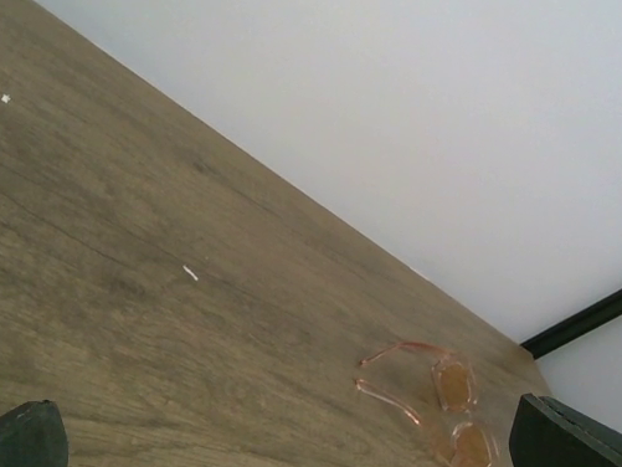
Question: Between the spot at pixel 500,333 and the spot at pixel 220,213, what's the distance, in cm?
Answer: The distance is about 61.2 cm.

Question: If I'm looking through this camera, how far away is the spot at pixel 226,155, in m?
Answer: I'd estimate 0.536 m.

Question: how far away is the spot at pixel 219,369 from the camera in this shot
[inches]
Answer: 12.9 in or so.

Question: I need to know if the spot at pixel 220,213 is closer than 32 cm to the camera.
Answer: no

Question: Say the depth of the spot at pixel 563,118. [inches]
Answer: That's 25.0 in.

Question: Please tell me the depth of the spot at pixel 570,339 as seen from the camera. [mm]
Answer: Close to 920 mm.

